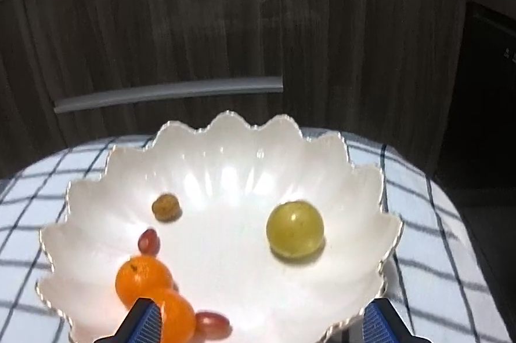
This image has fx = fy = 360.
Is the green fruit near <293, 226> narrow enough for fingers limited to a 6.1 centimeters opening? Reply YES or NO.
YES
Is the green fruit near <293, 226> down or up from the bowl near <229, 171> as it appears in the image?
Down
